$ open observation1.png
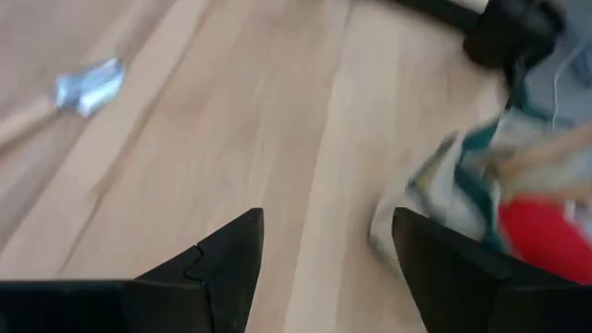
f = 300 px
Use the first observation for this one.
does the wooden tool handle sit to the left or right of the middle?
Left
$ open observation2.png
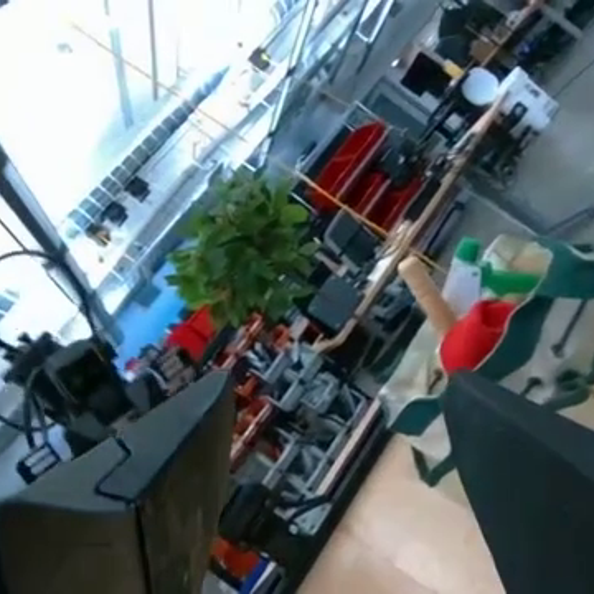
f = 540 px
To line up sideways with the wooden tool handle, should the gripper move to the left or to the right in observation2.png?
Right
